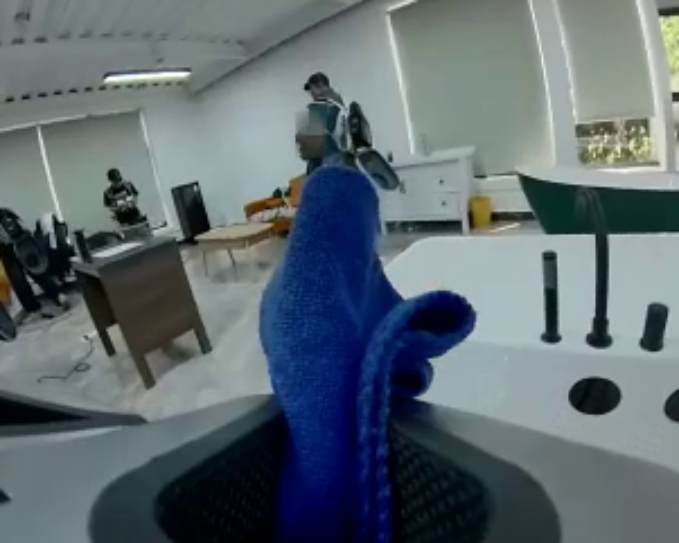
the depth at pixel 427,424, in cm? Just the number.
8.7

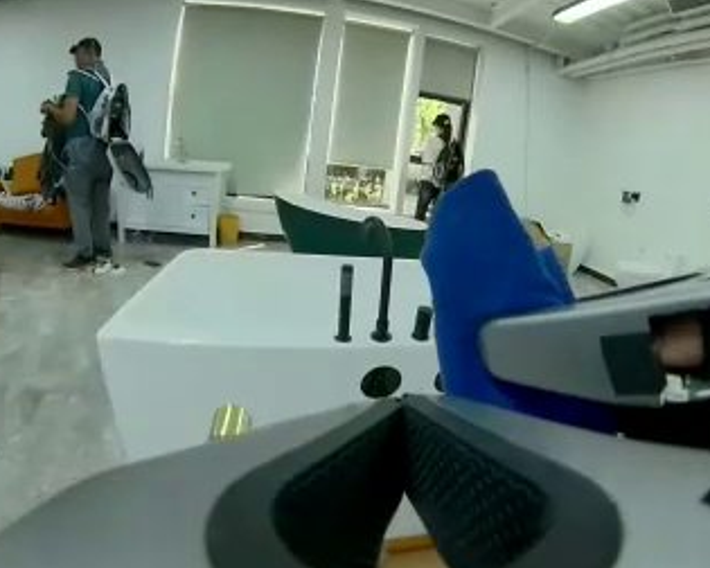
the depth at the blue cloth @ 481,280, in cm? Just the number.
13.7

